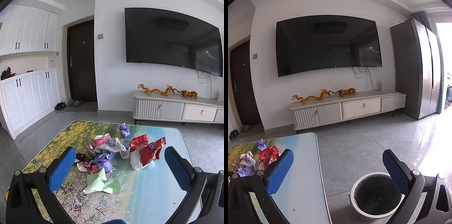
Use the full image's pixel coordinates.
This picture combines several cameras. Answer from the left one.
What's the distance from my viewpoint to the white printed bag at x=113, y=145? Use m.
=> I'd estimate 0.33m.
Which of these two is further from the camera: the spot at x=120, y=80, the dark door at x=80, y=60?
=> The dark door at x=80, y=60, it's more distant.
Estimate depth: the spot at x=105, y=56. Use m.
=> Its depth is about 1.38m.
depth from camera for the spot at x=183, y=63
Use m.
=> I'd estimate 1.06m.
